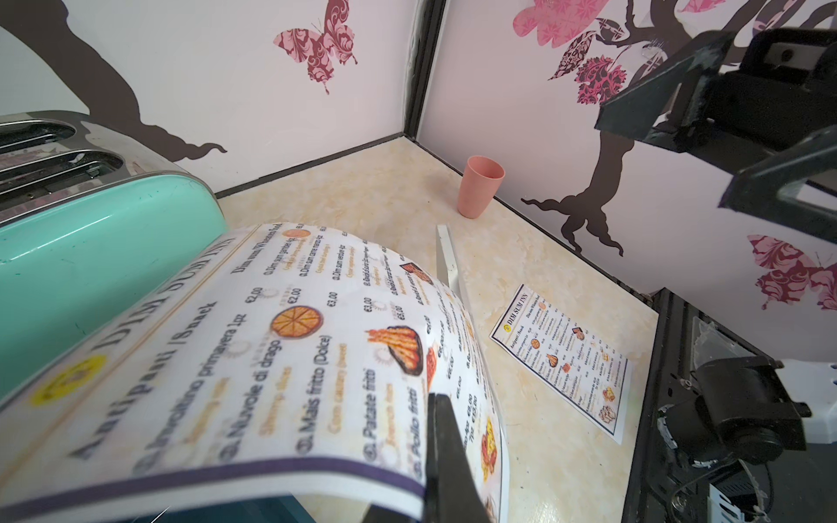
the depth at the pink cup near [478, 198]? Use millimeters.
About 586 millimeters

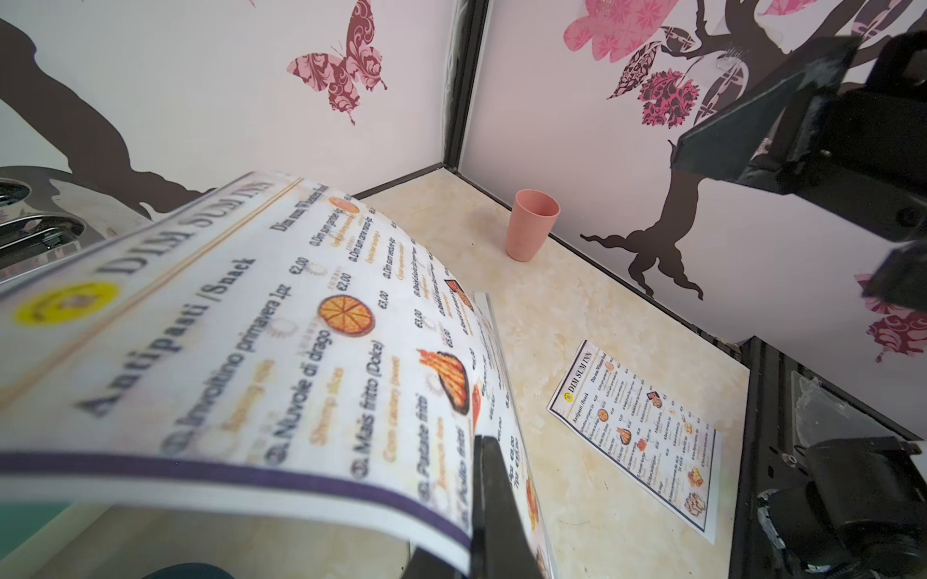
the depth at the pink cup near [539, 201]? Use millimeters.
About 574 millimeters

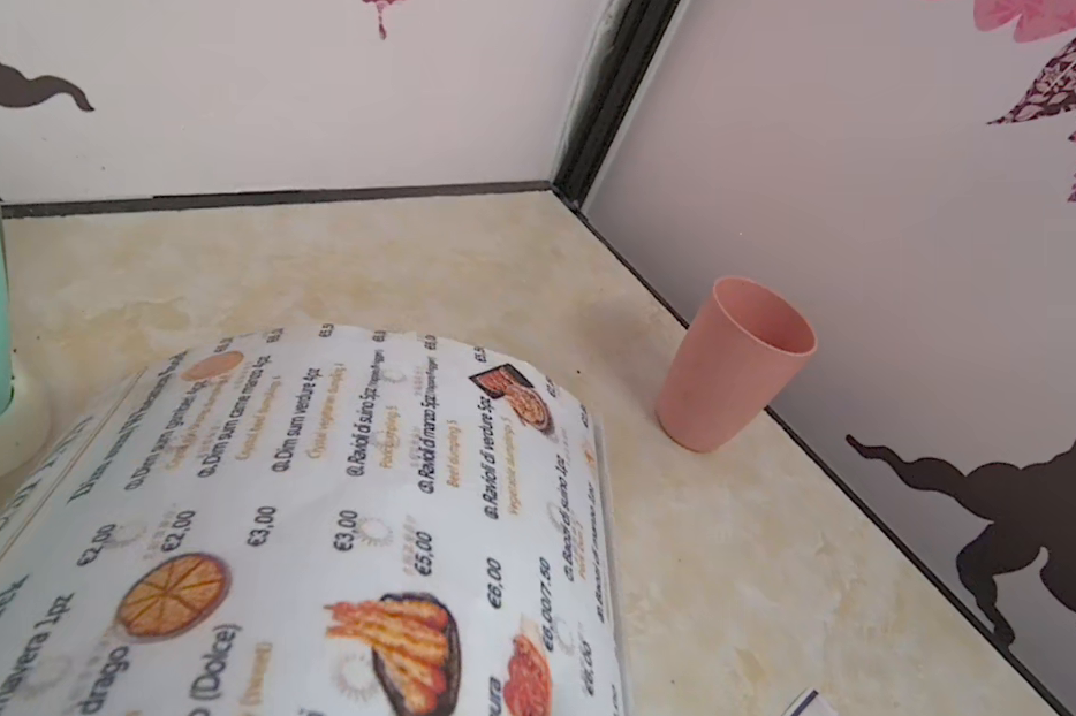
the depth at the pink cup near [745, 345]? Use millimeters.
About 497 millimeters

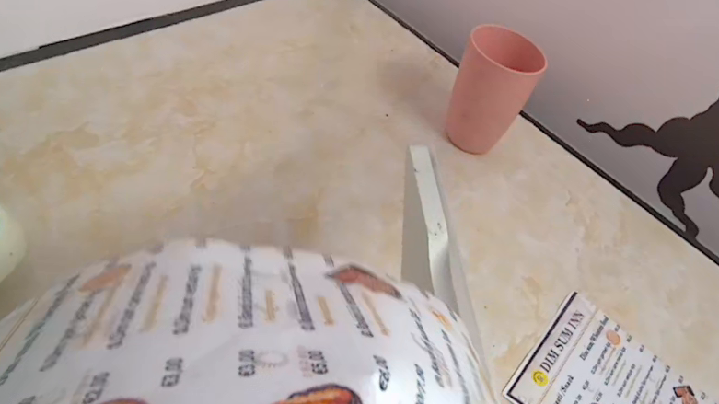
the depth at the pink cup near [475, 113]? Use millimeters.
About 607 millimeters

